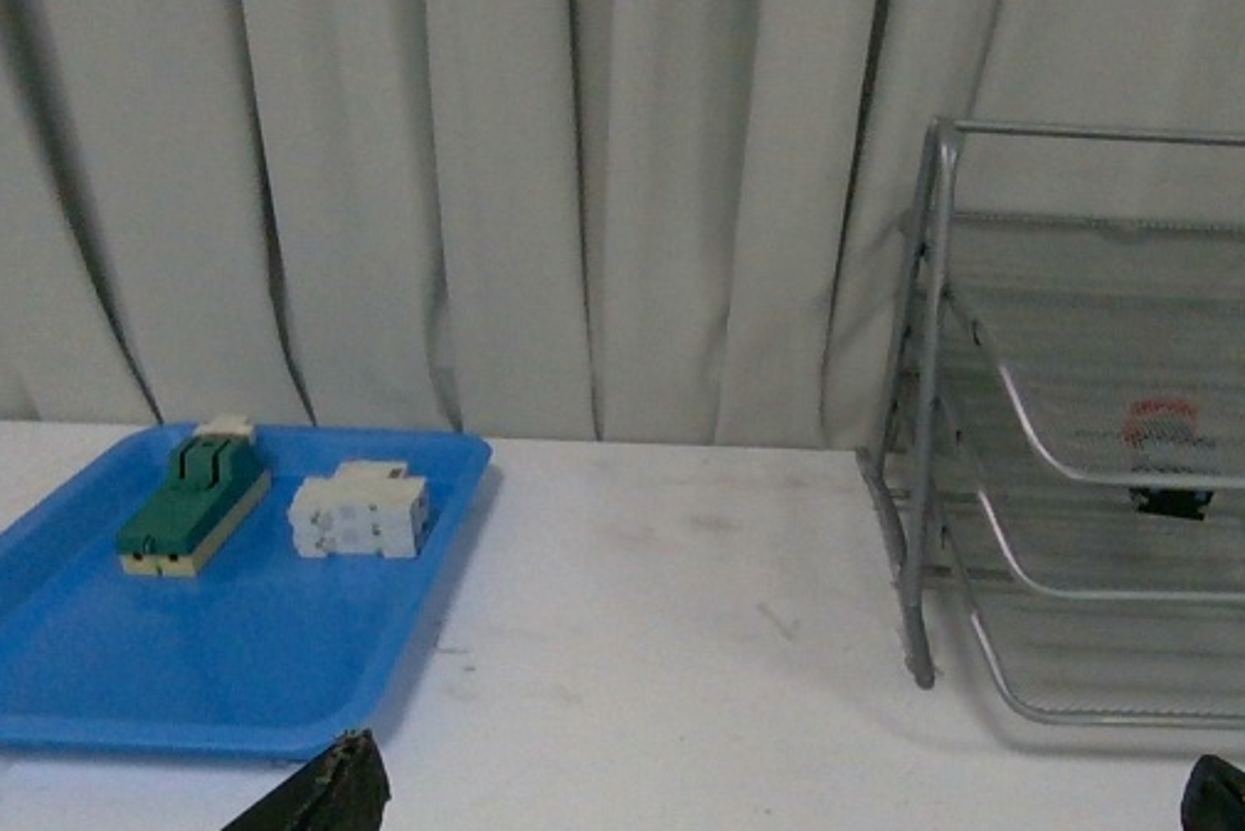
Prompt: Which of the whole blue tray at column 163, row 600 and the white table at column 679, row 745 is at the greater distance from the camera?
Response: It's the whole blue tray.

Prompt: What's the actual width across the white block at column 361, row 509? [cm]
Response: About 8.3 centimetres, judging by the image.

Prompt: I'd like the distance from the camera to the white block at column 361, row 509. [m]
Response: The camera is 0.589 metres from the white block at column 361, row 509.

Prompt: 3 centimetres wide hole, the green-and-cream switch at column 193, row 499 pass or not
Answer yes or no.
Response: No

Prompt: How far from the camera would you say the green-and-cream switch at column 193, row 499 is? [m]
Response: Estimated at 0.605 metres.

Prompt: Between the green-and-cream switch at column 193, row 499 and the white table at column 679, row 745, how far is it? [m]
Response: Approximately 0.349 metres.

